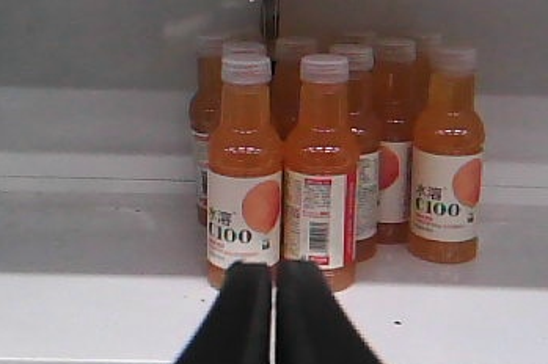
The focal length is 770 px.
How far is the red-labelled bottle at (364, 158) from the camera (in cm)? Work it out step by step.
Real size ≈ 19.1 cm
Edge pixels: (350, 44), (376, 246)
Size in the image = √((376 − 350)² + (246 − 44)²) = 204 px
Depth = focal length × real size / size in the image = 770 × 19.1 / 204 = 72.1 cm
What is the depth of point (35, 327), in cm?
59.4
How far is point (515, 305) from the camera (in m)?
0.638
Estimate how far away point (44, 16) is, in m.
0.831
